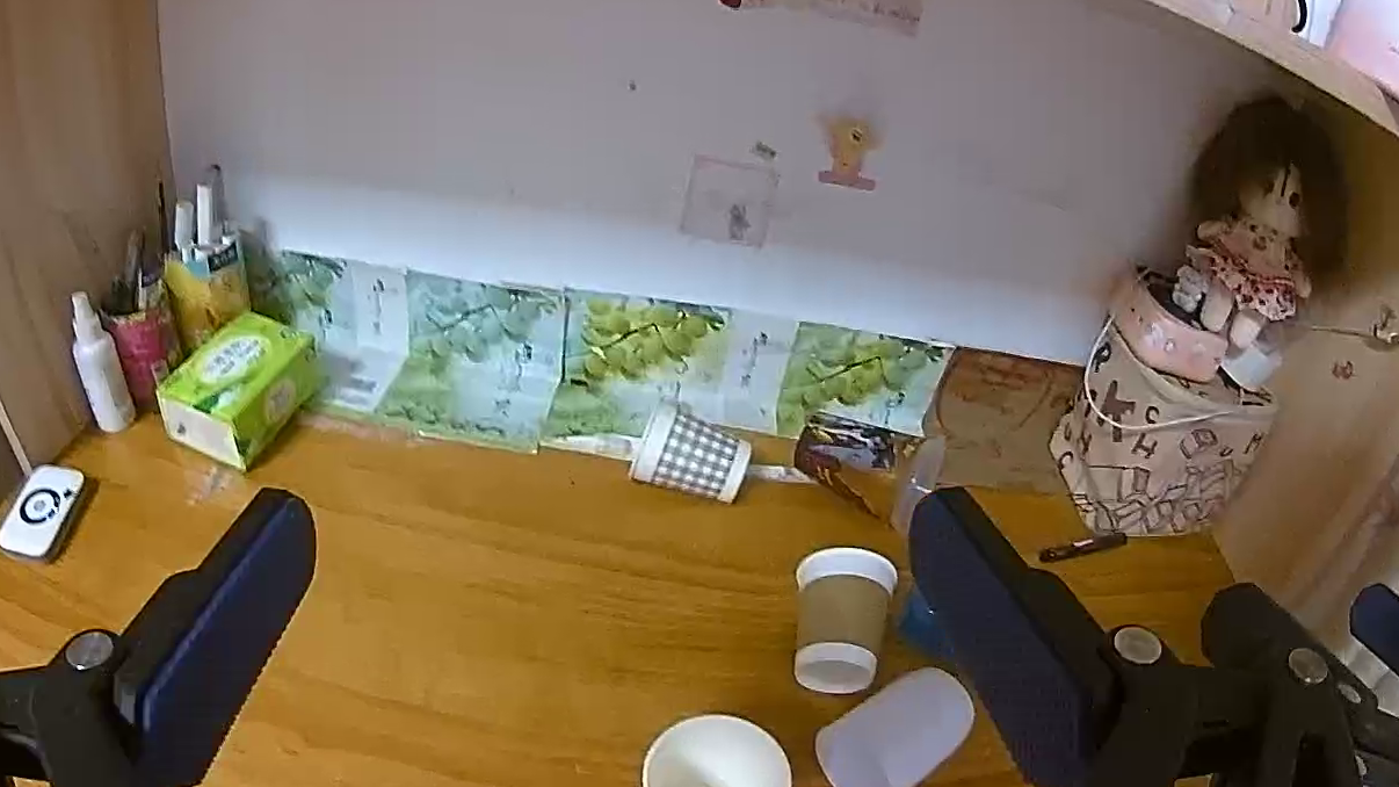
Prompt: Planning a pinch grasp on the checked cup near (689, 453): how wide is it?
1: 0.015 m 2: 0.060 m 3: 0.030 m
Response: 2

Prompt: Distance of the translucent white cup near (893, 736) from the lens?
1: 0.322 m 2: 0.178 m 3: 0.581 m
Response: 1

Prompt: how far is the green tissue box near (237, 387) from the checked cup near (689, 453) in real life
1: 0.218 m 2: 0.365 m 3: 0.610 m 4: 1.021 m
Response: 2

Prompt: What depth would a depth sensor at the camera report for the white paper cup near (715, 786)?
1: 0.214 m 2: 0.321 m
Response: 2

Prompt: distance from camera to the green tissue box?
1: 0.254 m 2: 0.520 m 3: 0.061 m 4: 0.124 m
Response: 2

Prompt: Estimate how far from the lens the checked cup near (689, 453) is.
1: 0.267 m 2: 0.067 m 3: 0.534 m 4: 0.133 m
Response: 3

